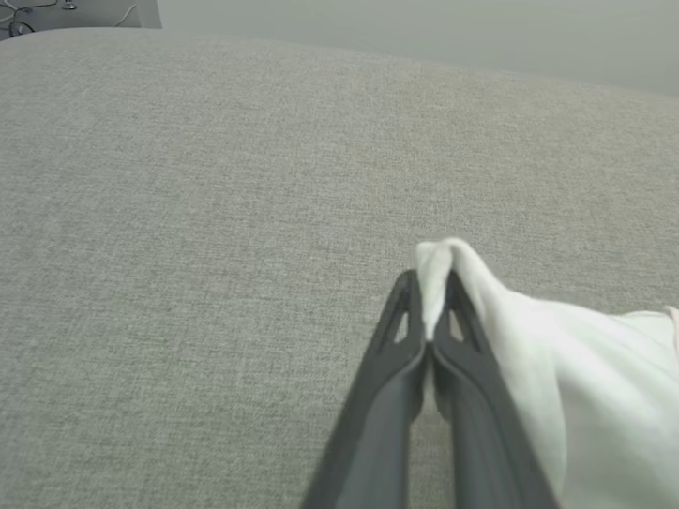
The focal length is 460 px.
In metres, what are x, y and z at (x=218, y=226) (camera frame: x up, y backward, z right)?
(0.013, -0.220, -0.054)

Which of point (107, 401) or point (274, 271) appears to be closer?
point (107, 401)

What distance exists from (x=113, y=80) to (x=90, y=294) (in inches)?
7.64

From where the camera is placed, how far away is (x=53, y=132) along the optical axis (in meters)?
0.275

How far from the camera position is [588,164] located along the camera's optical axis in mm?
264

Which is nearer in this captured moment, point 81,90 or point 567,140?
point 567,140

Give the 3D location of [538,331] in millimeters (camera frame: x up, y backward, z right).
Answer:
(-17, -93, 43)

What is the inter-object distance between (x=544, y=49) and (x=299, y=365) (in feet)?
2.011

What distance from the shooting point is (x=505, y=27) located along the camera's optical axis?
58.4 centimetres

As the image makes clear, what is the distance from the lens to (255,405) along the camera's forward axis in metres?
0.163

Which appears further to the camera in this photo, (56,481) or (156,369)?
(156,369)

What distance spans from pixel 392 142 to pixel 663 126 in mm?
222

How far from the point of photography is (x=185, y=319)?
186 mm

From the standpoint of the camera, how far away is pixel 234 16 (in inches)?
25.07

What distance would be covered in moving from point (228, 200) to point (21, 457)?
5.06 inches

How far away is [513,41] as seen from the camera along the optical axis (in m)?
0.596

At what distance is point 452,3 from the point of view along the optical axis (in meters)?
0.576

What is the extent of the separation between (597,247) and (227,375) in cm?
18.1

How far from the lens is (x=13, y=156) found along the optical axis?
260 mm

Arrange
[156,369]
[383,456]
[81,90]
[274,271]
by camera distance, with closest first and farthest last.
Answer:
[383,456]
[156,369]
[274,271]
[81,90]

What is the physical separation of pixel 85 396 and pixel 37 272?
0.214 feet

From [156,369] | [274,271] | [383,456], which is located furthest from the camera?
[274,271]

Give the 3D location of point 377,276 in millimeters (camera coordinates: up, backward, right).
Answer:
(-10, -199, 17)
